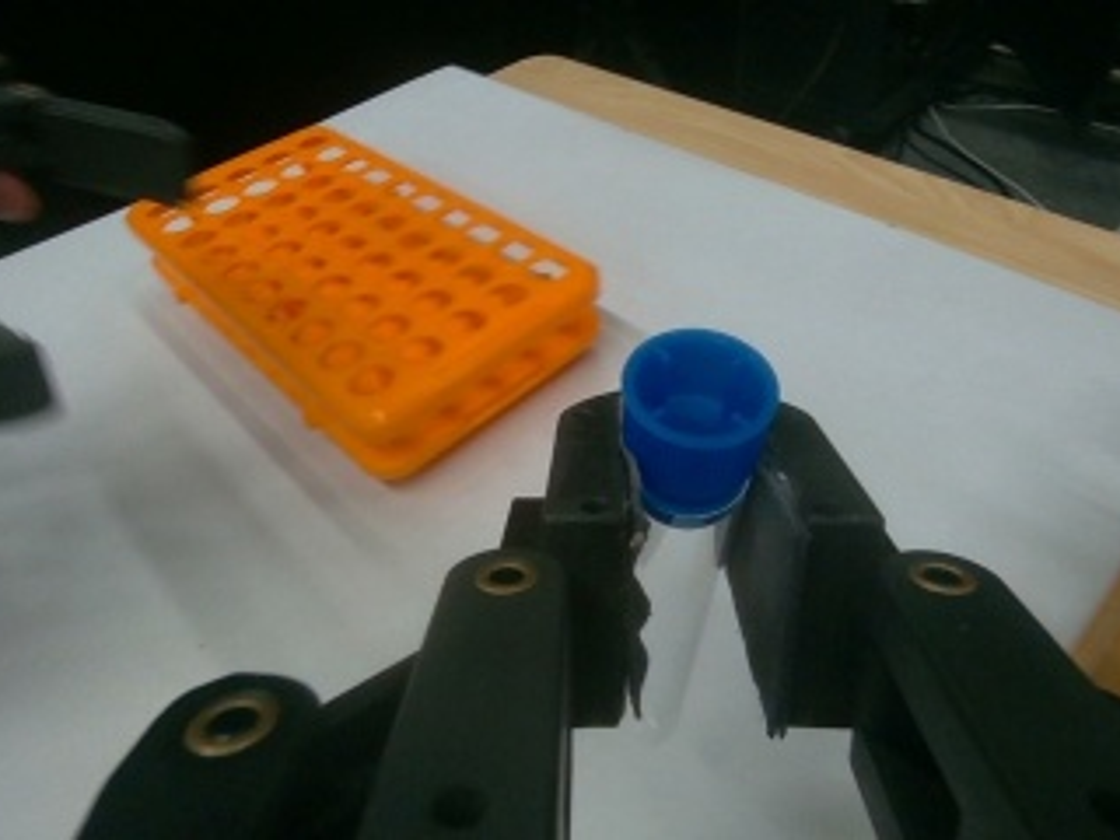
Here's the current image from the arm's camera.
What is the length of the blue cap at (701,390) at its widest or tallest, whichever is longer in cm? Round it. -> 2 cm
